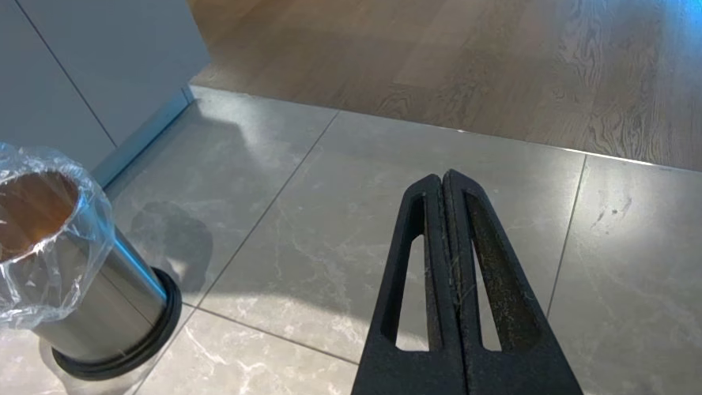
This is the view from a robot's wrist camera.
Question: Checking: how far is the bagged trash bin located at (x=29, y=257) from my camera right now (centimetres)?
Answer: 70.4 cm.

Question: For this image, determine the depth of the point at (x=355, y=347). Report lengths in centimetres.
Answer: 84.1 cm.

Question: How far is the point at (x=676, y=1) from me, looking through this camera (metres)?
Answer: 1.379 m.

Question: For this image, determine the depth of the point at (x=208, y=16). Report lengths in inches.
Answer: 68.9 in.

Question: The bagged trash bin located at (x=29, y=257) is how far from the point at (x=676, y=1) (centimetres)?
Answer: 165.0 cm.

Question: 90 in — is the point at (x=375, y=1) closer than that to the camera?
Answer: Yes.

